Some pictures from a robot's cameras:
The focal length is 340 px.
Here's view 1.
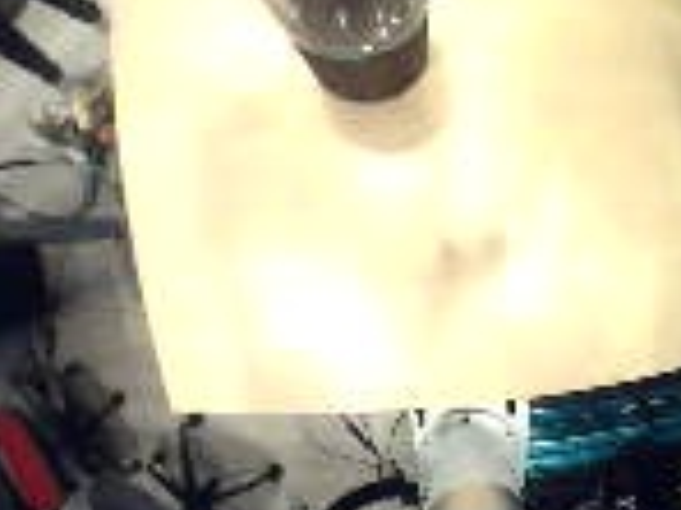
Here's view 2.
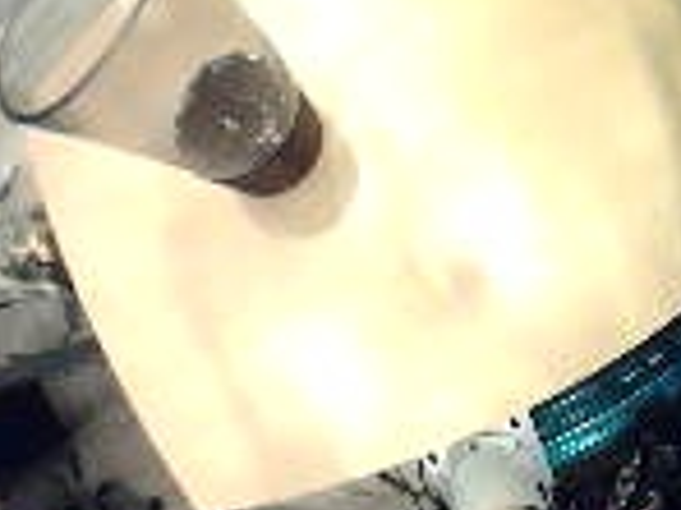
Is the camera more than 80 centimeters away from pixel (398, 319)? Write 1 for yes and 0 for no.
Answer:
0
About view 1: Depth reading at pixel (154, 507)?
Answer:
73.4 centimeters
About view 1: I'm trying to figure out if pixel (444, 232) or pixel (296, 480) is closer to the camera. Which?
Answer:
Pixel (444, 232)
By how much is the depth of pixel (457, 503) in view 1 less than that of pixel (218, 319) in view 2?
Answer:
12.8 centimeters
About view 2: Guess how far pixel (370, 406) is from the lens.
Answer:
34.4 centimeters
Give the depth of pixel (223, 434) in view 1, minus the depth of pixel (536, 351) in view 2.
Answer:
96.3 centimeters
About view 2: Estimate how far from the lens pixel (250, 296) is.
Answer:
36.4 centimeters
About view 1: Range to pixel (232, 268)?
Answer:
38.0 centimeters
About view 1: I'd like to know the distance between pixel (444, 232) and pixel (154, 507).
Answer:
105.6 centimeters
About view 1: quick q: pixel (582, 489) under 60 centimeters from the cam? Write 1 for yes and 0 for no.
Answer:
1
